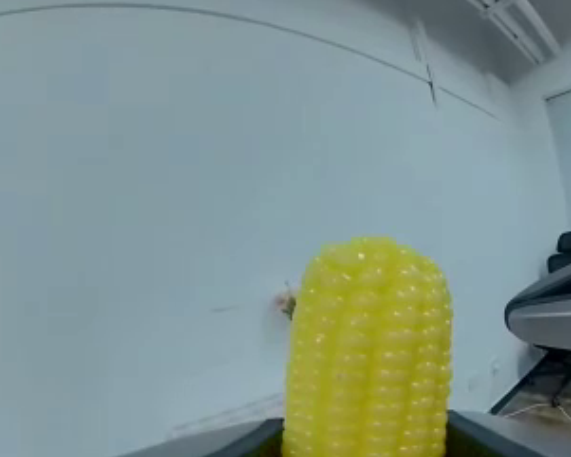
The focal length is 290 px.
(1) what is distance of the point at (372, 141) to the camera
I need it in centimeters.
Solution: 129.0
(2) The point at (535, 230) or the upright corn cob at pixel (368, 429): which one is farther away from the camera?
Solution: point at (535, 230)
(3) What is the distance between the camera and the point at (490, 363) (centimeters)?
Solution: 132.8
(4) How far does the camera sit from the point at (395, 338) (centimeters)?
Solution: 6.8
(5) what is distance of the point at (439, 131) to the camera
I need it in centimeters.
Solution: 152.9
(6) How much farther off is the point at (551, 412) than the point at (198, 334) (centimeters)?
Solution: 24.9
(7) How far off is the upright corn cob at pixel (368, 429) from the point at (198, 334) (centimeters)?
Solution: 82.6
